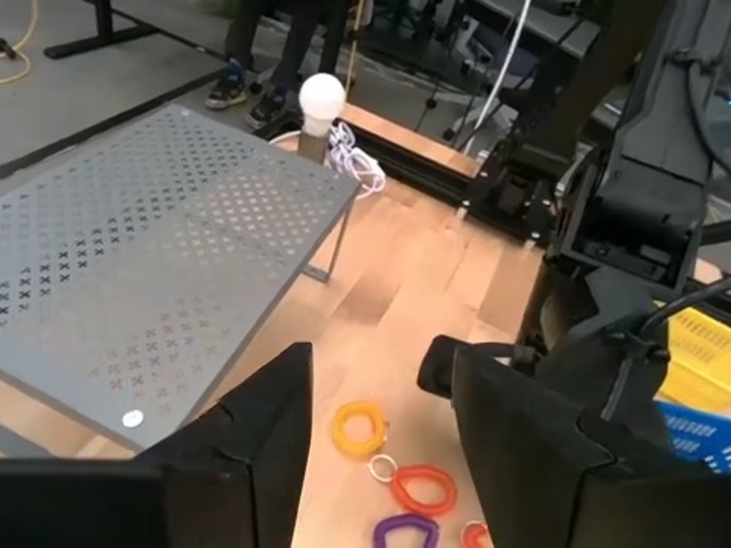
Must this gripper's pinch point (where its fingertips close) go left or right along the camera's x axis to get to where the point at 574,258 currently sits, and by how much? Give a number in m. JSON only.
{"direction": "right", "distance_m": 0.133}

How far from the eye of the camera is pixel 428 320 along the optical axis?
23.85 inches

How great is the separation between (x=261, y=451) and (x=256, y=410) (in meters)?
0.01

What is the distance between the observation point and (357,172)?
687mm

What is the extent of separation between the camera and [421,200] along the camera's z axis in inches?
30.63

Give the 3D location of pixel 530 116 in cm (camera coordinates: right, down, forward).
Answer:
(20.6, -19.8, 64.1)

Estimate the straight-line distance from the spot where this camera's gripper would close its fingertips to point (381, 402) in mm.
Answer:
408

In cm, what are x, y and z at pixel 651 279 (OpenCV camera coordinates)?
(18.0, 0.4, 32.4)

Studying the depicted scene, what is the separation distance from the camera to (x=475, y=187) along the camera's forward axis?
742 millimetres

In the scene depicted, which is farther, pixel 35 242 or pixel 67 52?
pixel 67 52

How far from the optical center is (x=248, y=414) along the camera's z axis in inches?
2.76

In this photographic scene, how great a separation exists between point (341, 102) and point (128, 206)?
321mm

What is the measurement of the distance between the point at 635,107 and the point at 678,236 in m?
0.10

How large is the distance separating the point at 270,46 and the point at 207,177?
9.868 feet

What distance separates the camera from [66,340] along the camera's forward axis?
28.9 cm

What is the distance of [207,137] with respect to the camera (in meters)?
0.48

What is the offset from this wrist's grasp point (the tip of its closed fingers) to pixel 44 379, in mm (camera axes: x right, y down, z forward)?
(-185, 39, 156)

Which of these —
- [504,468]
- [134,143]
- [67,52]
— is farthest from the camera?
[67,52]

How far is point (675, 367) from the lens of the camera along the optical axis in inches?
21.40

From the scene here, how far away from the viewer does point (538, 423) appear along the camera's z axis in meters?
0.07

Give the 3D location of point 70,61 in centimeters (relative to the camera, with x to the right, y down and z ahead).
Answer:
(-168.3, -121.2, 271.1)

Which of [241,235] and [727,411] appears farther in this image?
[727,411]

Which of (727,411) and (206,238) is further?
(727,411)

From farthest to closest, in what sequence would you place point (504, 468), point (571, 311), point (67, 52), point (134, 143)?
point (67, 52) → point (134, 143) → point (571, 311) → point (504, 468)

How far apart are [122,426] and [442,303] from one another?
436 millimetres

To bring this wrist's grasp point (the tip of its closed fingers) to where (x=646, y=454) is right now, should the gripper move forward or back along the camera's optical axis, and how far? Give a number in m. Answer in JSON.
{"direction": "back", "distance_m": 0.046}

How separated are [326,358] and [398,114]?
255.8 cm
